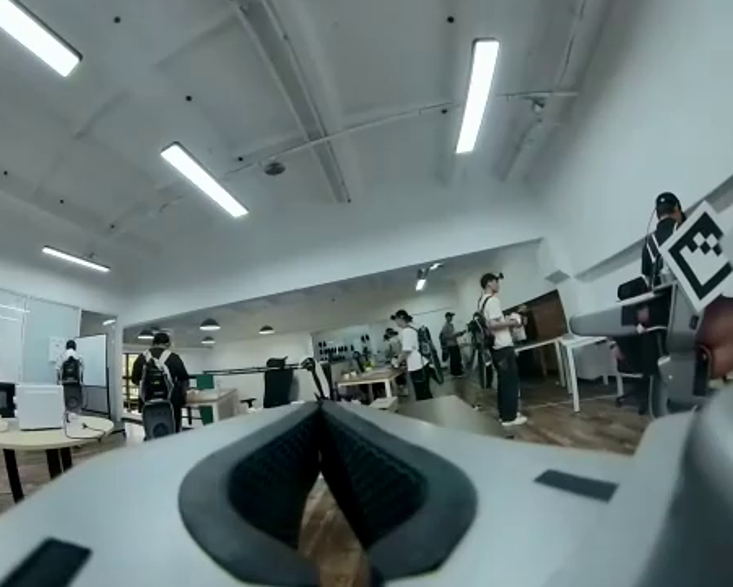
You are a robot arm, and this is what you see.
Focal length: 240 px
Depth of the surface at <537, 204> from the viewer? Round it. ~3.4 m.
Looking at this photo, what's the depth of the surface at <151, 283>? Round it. ~4.0 m.
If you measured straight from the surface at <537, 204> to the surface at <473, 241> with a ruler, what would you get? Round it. ~1.3 m.
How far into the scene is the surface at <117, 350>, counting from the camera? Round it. ~3.6 m.
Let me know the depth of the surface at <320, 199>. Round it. ~3.8 m.
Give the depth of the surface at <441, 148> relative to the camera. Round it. ~3.1 m.
